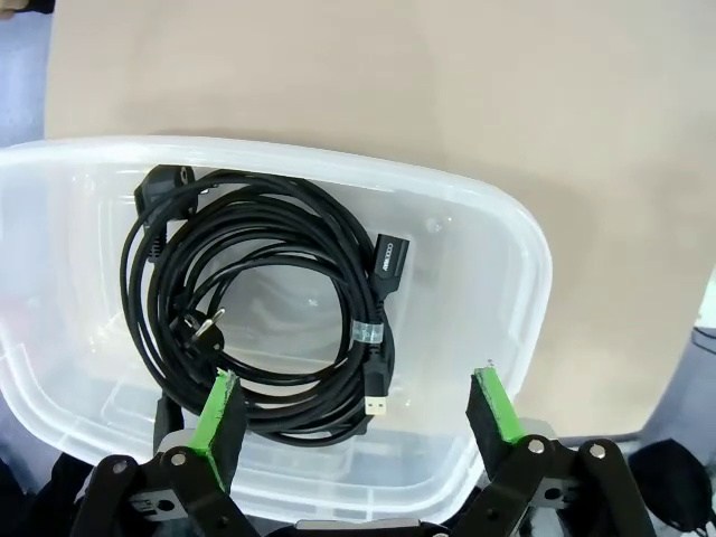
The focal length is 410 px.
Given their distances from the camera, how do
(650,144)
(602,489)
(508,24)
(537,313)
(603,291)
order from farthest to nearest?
(603,291)
(650,144)
(508,24)
(537,313)
(602,489)

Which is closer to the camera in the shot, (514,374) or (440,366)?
(514,374)

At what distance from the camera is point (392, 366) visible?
0.246m

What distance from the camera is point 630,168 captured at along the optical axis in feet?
0.806

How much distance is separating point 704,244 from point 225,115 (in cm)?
40.2

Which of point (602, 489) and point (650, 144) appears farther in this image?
point (650, 144)

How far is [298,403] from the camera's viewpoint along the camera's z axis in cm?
24.9

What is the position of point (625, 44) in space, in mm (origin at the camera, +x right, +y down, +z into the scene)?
(195, -167, 212)

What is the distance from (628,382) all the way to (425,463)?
0.720 ft

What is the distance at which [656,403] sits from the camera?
32.3 cm

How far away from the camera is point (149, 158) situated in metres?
0.157

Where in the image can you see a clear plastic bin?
[509, 280]

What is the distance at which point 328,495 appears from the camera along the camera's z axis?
229mm

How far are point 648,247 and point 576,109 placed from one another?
128mm

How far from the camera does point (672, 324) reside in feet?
0.951

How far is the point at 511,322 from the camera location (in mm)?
175

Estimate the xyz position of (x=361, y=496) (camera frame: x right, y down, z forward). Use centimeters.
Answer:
(0.3, 14.1, 23.3)

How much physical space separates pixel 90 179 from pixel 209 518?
27.9 cm
